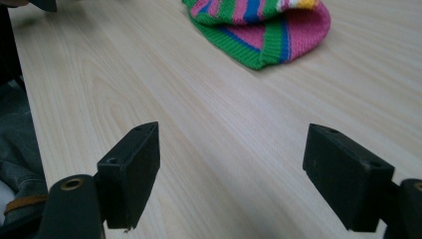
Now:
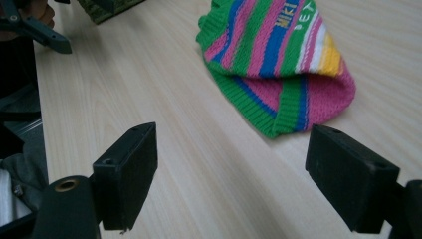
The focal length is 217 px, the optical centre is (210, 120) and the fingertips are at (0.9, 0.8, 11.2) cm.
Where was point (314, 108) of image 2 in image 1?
[295, 40]
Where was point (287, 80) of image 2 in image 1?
[268, 22]
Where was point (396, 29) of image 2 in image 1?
out of view
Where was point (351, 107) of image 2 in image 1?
[328, 40]
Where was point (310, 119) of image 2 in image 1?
[292, 49]
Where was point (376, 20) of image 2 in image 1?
out of view
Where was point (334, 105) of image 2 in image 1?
[313, 36]
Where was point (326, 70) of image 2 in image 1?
[304, 2]
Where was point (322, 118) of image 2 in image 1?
[304, 47]
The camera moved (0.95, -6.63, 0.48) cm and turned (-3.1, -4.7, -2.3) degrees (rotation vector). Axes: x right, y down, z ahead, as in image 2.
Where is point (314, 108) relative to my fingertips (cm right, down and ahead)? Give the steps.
Same point in image 1: (295, 40)
Lens distortion: small
Without the rotation = (295, 40) rotated by (3.1, 4.7, 2.3) degrees = (322, 27)
Shift in y = 27 - 108 = -81 px
Pixels from centre = 27 - 120 = -93 px
Depth = (focal length · move down - pixels from centre · move ahead) / shift = (217 · (-6.63) - (-93) · 0.48) / (-81) = (-1438.71 - (-44.64)) / (-81) = -1394.07 / (-81) = 17.2 cm
Right of the camera = (x - centre x) · depth / focal length = (314 - 210) · 17.2 / 217 = 8.2 cm
Down from the camera = (y - centre y) · depth / focal length = (108 - 120) · 17.2 / 217 = -1.0 cm
Offset = (right, down, depth) - fingertips = (8.2, -1.0, 17.2) - (0.9, 0.8, 11.2) = (7.3, -1.8, 6.0) cm
Would closing now pinch that exact spot? no
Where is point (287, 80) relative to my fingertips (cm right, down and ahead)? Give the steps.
Same point in image 1: (268, 22)
Lens distortion: small
Without the rotation = (268, 22) rotated by (3.1, 4.7, 2.3) degrees = (294, 8)
Shift in y = 8 - 80 = -72 px
Pixels from centre = 8 - 120 = -112 px
Depth = (focal length · move down - pixels from centre · move ahead) / shift = (217 · (-6.63) - (-112) · 0.48) / (-72) = (-1438.71 - (-53.76)) / (-72) = -1384.95 / (-72) = 19.2 cm
Right of the camera = (x - centre x) · depth / focal length = (287 - 210) · 19.2 / 217 = 6.8 cm
Down from the camera = (y - centre y) · depth / focal length = (80 - 120) · 19.2 / 217 = -3.5 cm
Offset = (right, down, depth) - fingertips = (6.8, -3.5, 19.2) - (0.9, 0.8, 11.2) = (5.9, -4.3, 8.0) cm
Would closing now pinch that exact spot? no
